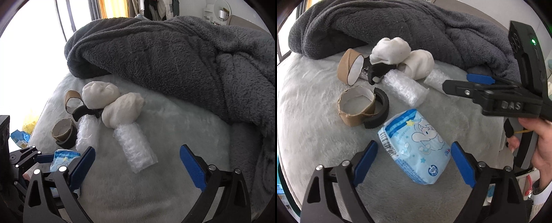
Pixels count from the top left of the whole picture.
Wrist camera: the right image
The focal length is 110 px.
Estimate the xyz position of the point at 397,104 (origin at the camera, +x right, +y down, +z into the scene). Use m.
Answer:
(-0.021, -0.012, 0.138)

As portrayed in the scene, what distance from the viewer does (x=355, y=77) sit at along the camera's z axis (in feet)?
0.468

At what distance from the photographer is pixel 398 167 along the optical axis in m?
0.094

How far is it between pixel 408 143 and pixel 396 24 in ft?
0.821

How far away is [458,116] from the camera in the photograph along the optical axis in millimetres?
160

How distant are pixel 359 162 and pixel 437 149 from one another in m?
0.071

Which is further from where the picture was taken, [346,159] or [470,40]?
[470,40]

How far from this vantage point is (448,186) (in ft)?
0.307

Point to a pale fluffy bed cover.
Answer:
[311,95]

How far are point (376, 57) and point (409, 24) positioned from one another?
0.504 feet

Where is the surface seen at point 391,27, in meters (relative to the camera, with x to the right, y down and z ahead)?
(-0.049, -0.196, 0.176)

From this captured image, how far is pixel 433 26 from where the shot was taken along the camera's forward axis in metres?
0.221

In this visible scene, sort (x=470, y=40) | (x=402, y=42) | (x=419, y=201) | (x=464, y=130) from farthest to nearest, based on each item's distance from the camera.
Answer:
(x=470, y=40)
(x=464, y=130)
(x=402, y=42)
(x=419, y=201)

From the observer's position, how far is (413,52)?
15.6 centimetres

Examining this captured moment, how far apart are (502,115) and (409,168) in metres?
0.097

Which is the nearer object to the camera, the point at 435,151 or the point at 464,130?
the point at 435,151

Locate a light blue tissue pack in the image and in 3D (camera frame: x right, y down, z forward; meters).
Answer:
(414, 147), at (0.001, 0.029, 0.088)

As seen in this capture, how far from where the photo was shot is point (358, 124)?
10.3 centimetres

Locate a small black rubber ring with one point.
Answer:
[380, 109]

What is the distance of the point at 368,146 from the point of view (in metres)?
0.087
